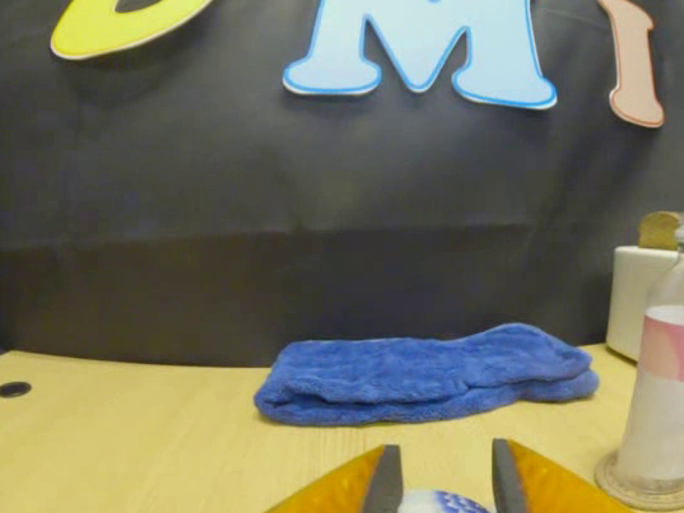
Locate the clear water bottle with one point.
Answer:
(676,365)

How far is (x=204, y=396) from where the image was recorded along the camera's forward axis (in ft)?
1.366

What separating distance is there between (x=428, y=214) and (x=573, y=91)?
32.6 cm

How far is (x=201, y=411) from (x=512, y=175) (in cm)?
50.1

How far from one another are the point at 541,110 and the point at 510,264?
262 mm

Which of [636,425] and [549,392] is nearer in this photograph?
[636,425]

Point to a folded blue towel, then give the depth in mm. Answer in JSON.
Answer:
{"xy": [426, 376], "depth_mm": 384}

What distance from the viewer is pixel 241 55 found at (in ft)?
1.597

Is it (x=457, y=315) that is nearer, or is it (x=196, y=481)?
(x=196, y=481)

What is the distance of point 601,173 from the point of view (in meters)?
0.508

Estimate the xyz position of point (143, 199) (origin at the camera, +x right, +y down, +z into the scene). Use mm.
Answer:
(-269, -86, 494)

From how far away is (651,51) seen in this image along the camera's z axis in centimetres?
49.5

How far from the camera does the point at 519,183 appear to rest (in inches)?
19.93

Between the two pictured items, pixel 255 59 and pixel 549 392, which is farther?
pixel 255 59

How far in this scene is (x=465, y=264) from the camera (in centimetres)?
51.2

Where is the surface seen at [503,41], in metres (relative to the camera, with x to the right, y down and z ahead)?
(0.215, -0.370, 0.493)

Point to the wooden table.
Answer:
(112, 455)

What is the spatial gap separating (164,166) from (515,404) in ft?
1.729

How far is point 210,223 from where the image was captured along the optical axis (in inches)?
19.69

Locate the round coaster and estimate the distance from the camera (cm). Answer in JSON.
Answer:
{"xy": [654, 488], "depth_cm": 16.5}

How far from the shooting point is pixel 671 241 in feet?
1.208
